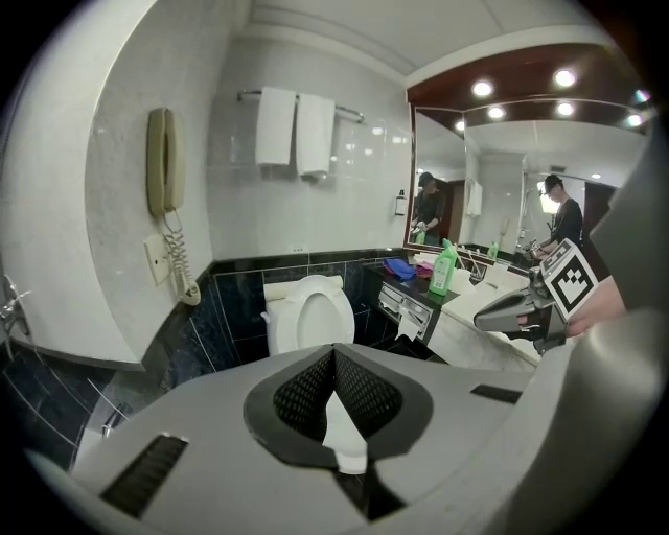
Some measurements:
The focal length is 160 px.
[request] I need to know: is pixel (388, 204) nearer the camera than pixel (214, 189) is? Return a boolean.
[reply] False
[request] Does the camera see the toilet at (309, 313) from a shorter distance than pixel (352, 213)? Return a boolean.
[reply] True
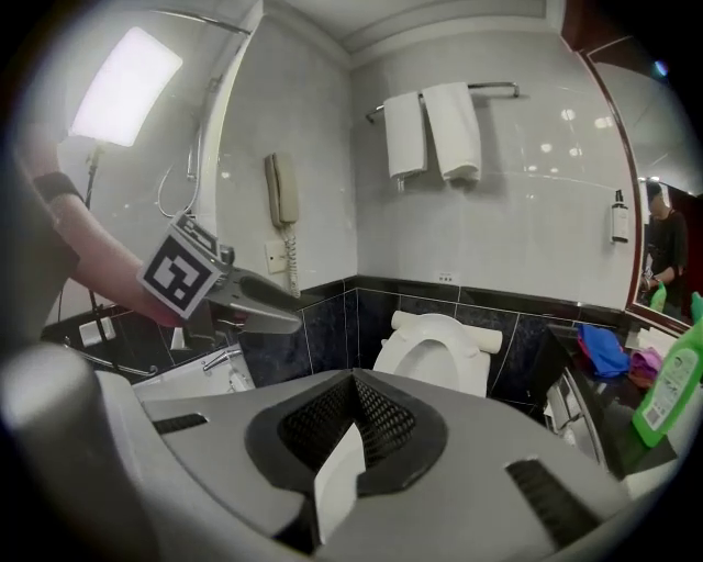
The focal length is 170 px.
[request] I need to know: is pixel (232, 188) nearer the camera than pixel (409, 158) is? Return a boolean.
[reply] True
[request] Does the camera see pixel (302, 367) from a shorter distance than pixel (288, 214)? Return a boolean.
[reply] False
